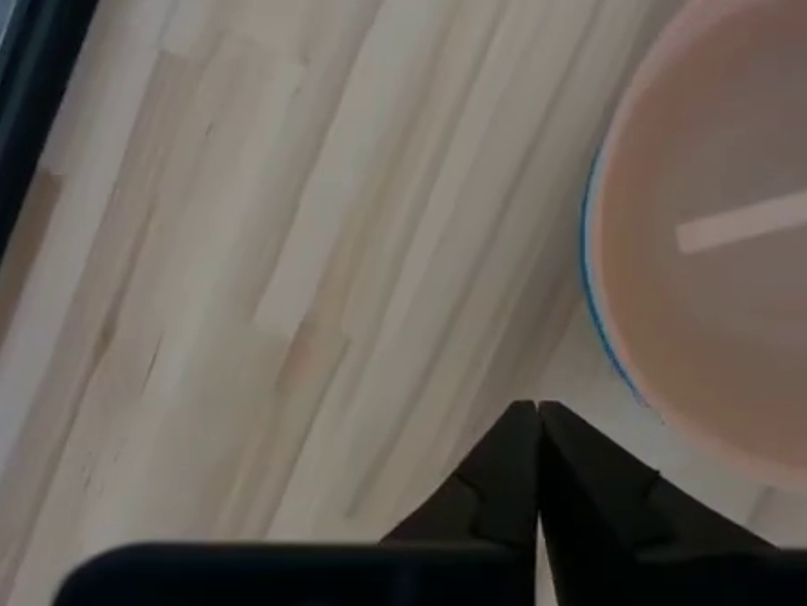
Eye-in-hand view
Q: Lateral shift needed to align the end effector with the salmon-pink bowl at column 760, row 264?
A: right: 10.6 cm
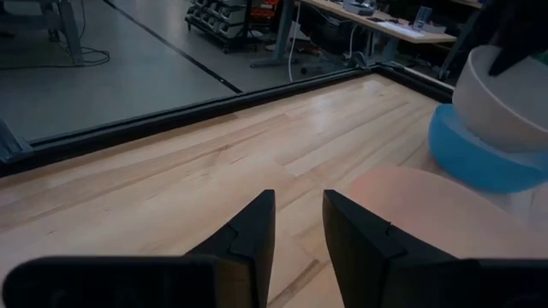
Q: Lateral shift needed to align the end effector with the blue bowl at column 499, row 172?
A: right: 25.7 cm
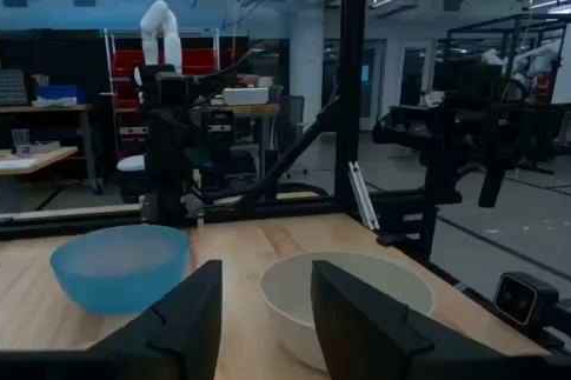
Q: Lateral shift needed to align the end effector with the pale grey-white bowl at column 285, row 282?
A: right: 4.3 cm
